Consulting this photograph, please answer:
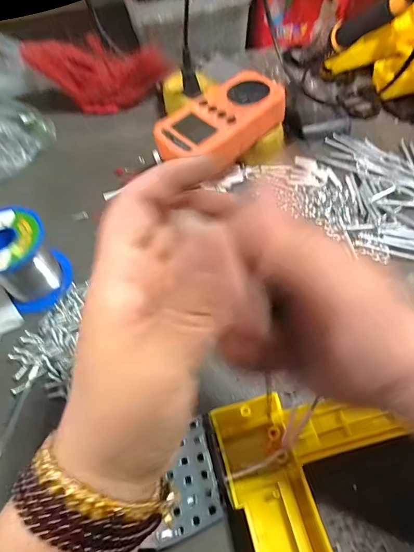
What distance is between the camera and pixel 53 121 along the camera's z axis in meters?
0.474

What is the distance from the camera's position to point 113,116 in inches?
19.51

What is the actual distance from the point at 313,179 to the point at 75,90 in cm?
30.7

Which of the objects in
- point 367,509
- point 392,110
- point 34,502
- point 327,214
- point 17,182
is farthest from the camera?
point 392,110

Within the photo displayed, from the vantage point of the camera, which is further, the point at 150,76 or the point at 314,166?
the point at 150,76

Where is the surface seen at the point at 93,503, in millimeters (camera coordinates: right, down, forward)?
(-40, 80, 136)

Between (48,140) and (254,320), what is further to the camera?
(48,140)

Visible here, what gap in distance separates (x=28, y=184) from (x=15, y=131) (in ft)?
0.245

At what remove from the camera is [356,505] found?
251 millimetres

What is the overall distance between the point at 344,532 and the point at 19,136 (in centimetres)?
48.3

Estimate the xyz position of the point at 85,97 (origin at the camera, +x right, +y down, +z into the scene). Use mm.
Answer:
(-151, -220, 481)

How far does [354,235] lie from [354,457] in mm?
196

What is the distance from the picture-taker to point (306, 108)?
0.469m

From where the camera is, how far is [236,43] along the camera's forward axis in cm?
54.2

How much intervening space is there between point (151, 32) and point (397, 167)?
35.0 centimetres

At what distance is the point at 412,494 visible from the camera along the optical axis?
246 mm

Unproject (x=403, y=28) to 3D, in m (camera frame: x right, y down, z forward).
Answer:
(0.240, -0.303, 0.474)

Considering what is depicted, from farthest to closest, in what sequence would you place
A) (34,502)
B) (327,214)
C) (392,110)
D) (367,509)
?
(392,110)
(327,214)
(367,509)
(34,502)

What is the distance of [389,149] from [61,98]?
1.359ft

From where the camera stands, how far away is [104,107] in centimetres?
49.6

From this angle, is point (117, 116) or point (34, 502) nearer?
point (34, 502)

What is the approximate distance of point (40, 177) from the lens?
428 millimetres

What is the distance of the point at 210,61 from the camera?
54.4 centimetres
